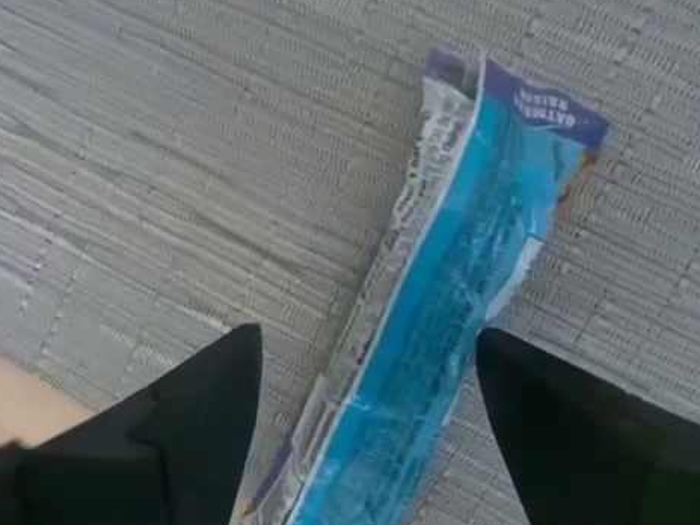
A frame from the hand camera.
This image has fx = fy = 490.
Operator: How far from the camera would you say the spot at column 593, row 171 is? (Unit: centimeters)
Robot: approximately 10.8 centimeters
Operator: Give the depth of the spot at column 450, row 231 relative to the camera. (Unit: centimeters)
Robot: approximately 9.4 centimeters
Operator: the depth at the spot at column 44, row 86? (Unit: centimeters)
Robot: approximately 12.2 centimeters
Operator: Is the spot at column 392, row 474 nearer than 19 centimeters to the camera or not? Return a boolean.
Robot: true
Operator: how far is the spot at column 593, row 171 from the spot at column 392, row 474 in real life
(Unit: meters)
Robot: approximately 0.078 meters
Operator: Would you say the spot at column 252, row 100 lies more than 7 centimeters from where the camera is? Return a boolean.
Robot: true
